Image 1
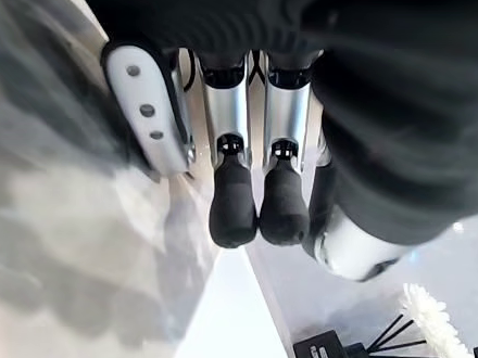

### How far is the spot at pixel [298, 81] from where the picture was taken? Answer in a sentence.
The spot at pixel [298, 81] has a depth from the camera of 4.9 in.

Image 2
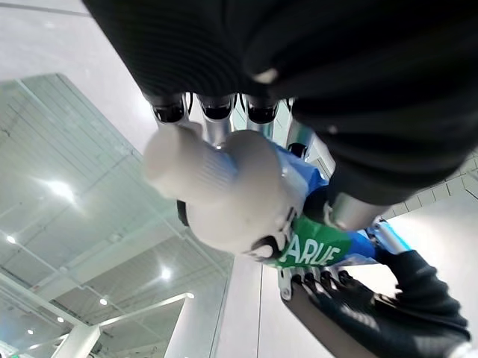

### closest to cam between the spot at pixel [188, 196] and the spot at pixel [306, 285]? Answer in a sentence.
Weighing the spot at pixel [188, 196] against the spot at pixel [306, 285] for camera distance, the nearer is the spot at pixel [188, 196].

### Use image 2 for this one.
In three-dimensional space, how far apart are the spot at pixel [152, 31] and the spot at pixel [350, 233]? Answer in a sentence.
Taking depth into account, the spot at pixel [152, 31] and the spot at pixel [350, 233] are 7.4 in apart.

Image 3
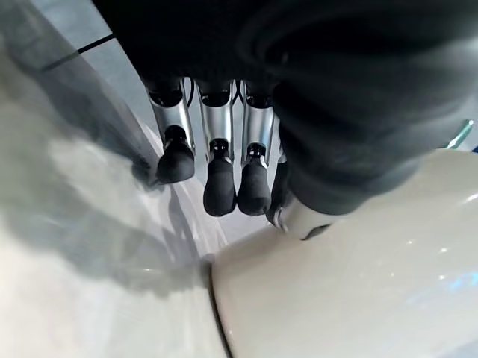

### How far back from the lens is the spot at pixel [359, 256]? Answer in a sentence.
The range from the camera to the spot at pixel [359, 256] is 5.4 in.

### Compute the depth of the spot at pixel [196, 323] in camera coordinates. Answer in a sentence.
The spot at pixel [196, 323] has a depth from the camera of 4.7 in.

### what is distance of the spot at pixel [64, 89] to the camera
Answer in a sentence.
From the viewpoint of this photo, the spot at pixel [64, 89] is 3.6 in away.

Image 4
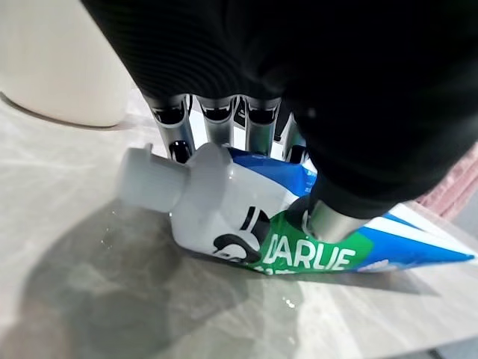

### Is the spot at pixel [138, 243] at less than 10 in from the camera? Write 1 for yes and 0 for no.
1

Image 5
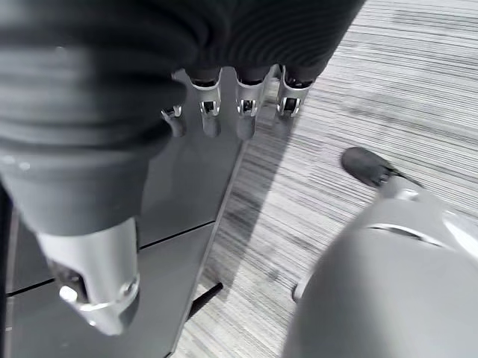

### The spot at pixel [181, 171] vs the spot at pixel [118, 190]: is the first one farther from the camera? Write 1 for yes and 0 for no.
1

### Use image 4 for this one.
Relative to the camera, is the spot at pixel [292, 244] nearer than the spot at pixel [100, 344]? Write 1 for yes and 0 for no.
0

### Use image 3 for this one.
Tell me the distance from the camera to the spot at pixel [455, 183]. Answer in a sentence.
The distance between the lens and the spot at pixel [455, 183] is 5.3 in.

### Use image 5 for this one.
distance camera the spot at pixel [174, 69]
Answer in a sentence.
The distance between the camera and the spot at pixel [174, 69] comes out to 2.5 in.

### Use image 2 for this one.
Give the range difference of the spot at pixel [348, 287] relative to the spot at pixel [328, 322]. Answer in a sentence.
The spot at pixel [348, 287] sits deeper in the scene than the spot at pixel [328, 322], by 1.9 in.

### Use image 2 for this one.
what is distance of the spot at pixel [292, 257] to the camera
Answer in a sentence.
The estimated depth of the spot at pixel [292, 257] from the camera is 5.1 in.

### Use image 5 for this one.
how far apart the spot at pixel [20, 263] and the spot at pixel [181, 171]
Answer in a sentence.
Going straight from the spot at pixel [20, 263] to the spot at pixel [181, 171] covers 8.0 in.

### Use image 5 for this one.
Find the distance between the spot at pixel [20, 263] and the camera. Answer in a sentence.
The image puts the spot at pixel [20, 263] at a depth of 8.8 in.

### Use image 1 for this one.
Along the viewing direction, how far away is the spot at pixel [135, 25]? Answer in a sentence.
Relative to the camera, the spot at pixel [135, 25] sits at a depth of 3.0 in.

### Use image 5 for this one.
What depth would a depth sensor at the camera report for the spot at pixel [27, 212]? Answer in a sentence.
The estimated depth of the spot at pixel [27, 212] from the camera is 2.3 in.

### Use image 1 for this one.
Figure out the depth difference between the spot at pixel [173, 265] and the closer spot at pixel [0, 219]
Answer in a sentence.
Taking the spot at pixel [0, 219] as the reference, the spot at pixel [173, 265] is farther away by 2.4 in.

